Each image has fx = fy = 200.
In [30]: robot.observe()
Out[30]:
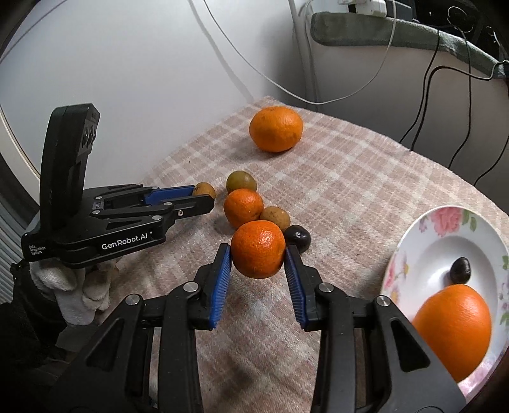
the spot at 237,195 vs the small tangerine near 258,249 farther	the spot at 237,195
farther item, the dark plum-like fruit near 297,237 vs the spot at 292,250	the dark plum-like fruit near 297,237
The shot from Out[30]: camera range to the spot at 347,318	5.6cm
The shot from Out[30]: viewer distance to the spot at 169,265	18.0cm
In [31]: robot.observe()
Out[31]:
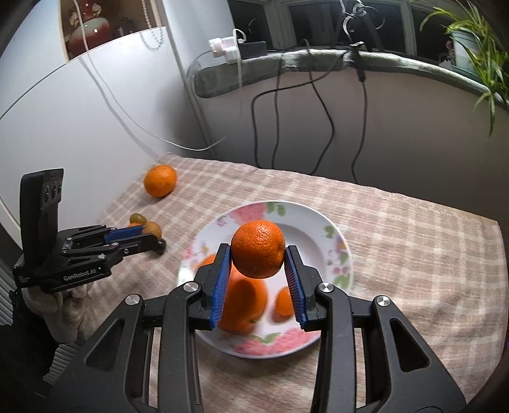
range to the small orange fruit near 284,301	15.9cm
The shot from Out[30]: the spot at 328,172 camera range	21.6cm
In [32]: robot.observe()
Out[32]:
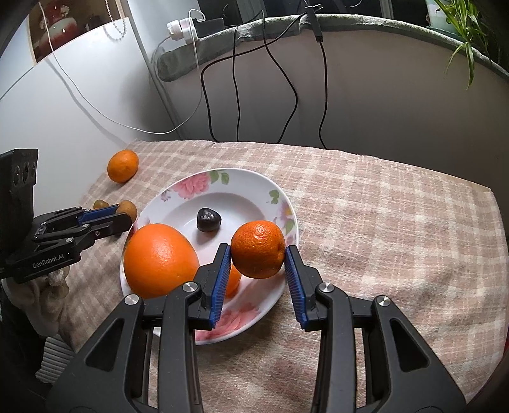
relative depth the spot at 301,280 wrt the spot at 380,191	-10.4cm
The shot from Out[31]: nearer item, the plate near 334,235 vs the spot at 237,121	the plate near 334,235
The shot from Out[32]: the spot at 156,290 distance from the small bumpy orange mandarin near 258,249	7.6cm
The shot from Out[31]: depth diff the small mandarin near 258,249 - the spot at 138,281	-12.0cm
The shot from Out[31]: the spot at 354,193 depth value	26.6cm
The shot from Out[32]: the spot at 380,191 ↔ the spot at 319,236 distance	9.3cm
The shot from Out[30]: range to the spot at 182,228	21.0cm
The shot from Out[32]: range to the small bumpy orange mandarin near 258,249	10.8cm
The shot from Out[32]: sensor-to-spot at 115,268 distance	19.3cm
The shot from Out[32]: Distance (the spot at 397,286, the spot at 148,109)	67.7cm
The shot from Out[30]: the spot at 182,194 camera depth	19.6cm
